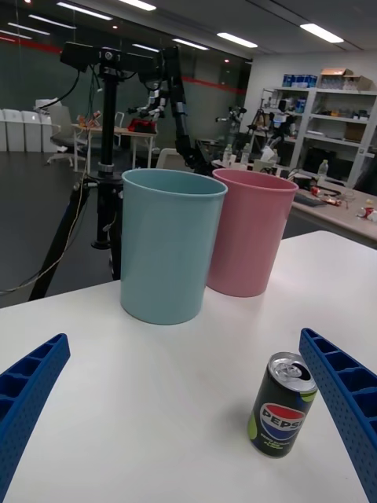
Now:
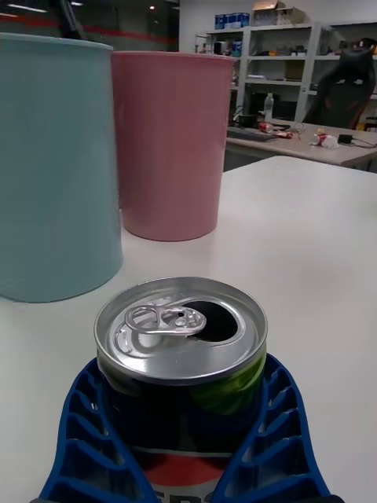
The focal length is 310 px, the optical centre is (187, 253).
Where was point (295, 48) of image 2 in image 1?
[358, 112]
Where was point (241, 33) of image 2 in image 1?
[306, 92]
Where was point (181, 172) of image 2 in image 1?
[250, 254]
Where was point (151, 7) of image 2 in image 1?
[226, 60]
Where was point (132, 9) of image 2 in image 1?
[209, 61]
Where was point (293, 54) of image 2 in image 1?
[355, 117]
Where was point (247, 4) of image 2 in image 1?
[316, 68]
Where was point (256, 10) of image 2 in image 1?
[324, 74]
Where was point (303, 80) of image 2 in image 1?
[362, 142]
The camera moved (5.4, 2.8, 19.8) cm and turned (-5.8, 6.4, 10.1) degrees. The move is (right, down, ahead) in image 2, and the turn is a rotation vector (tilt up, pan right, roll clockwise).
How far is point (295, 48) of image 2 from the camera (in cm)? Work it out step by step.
In image 1: (358, 112)
Lens distortion: small
Corrected for the turn = (358, 112) rotated by (5.8, -6.4, -10.1) degrees = (294, 55)
Shift in y = 55 - 48 = 7 px, too small to triangulate
Estimated depth ≈ 615.1 cm
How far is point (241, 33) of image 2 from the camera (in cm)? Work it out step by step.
In image 1: (306, 92)
Lens distortion: small
Corrected for the turn = (306, 92) rotated by (5.8, -6.4, -10.1) degrees = (241, 40)
Shift in y = 40 - 33 = 7 px, too small to triangulate
Estimated depth ≈ 660.9 cm
